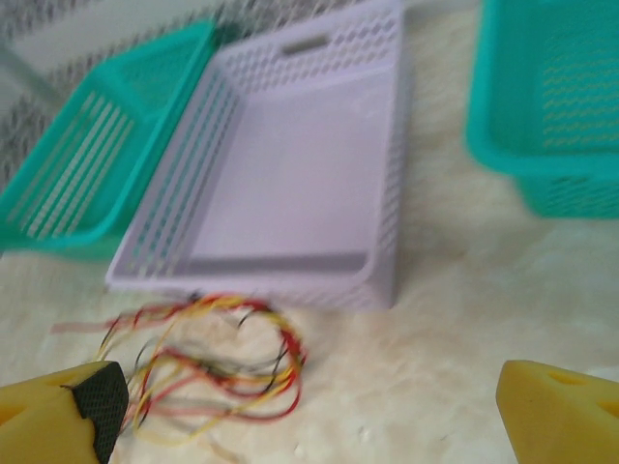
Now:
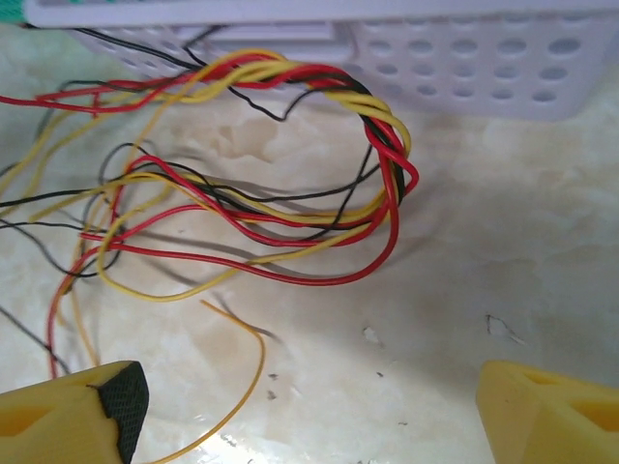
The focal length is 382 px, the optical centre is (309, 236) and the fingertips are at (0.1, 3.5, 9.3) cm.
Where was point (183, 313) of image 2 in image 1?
[187, 453]
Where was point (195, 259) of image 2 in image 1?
[196, 413]
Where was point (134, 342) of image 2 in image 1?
out of view
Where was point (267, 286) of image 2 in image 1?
[239, 426]
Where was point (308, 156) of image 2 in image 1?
[260, 339]
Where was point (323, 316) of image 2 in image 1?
[272, 442]
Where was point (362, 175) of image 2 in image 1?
[281, 354]
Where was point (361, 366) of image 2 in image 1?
out of view
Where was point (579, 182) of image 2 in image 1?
[398, 344]
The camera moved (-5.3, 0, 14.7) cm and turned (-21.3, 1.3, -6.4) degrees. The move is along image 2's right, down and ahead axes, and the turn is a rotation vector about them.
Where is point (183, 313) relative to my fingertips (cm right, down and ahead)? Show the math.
Same point in image 1: (187, 453)
Lens distortion: small, but the point shifts too little to triangulate reliably
Estimated depth: about 20.6 cm
Right of the camera = (x - centre x) * depth / focal length = (183 - 309) * 20.6 / 382 = -6.8 cm
Down from the camera = (y - centre y) * depth / focal length = (313 - 236) * 20.6 / 382 = 4.2 cm
From the fingertips = (right, down, depth) - fingertips = (-6.8, 4.2, 20.6) - (0.1, 3.5, 9.3) = (-6.9, 0.7, 11.3) cm
Between the fingers? no
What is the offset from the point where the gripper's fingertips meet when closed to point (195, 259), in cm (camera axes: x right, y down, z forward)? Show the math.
Same point in image 1: (196, 413)
Lens distortion: small, but the point shifts too little to triangulate reliably
Estimated depth: about 20.3 cm
Right of the camera = (x - centre x) * depth / focal length = (195 - 309) * 20.3 / 382 = -6.1 cm
Down from the camera = (y - centre y) * depth / focal length = (259 - 236) * 20.3 / 382 = 1.2 cm
From the fingertips = (right, down, depth) - fingertips = (-6.1, 1.2, 20.3) - (0.1, 3.5, 9.3) = (-6.2, -2.3, 11.0) cm
Between the fingers? no
